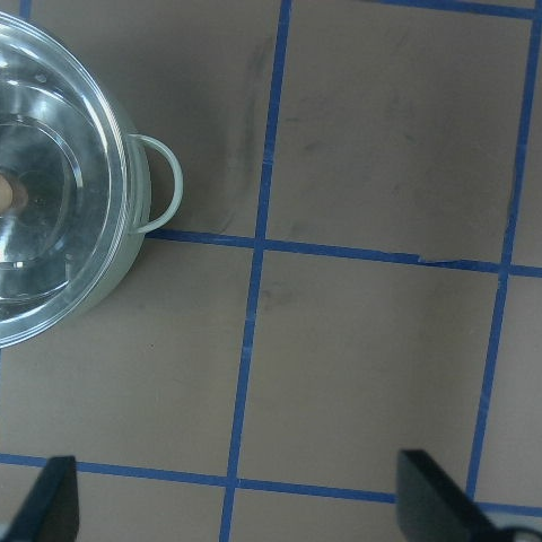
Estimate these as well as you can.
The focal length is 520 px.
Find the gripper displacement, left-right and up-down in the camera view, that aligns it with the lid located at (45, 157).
14.2 cm left and 12.9 cm up.

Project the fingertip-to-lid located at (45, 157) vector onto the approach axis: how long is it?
30.9 cm.

